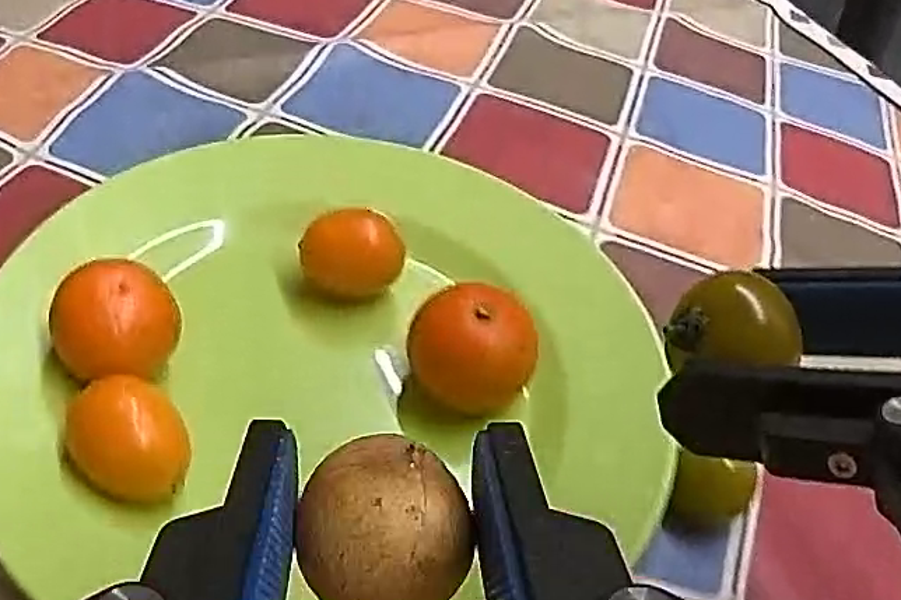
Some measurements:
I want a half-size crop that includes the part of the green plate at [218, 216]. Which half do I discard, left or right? right
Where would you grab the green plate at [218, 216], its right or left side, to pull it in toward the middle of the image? right
